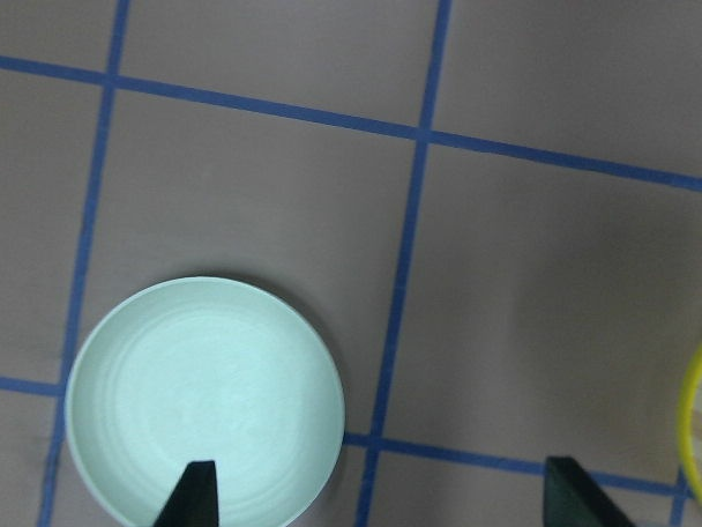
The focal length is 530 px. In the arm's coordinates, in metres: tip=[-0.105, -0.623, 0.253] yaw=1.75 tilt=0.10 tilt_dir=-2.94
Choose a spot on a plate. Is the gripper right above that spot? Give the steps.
Plate: at (202, 369)
Going straight down, the gripper lands at: (353, 352)
Gap right in the image ≈ -0.116 m
Gap up in the image ≈ -0.011 m
Image right, in the arm's axes = (cos(yaw), sin(yaw)) = (cos(1.75), sin(1.75)) = (-0.178, 0.984)
Image up, in the arm's axes = (-sin(yaw), cos(yaw)) = (-0.984, -0.178)
Move = gap right × image right + gap up × image up = -0.116 × (-0.178, 0.984) + (-0.011) × (-0.984, -0.178) = (0.031, -0.112) m
New position = tip + move = (-0.105, -0.623) + (0.031, -0.112) = (-0.074, -0.735) m
Length of the move = √(0.031² + (-0.112)²) = 0.116 m
Lined up (within 0.02 m)? 0.116 ≥ 0.02, so no
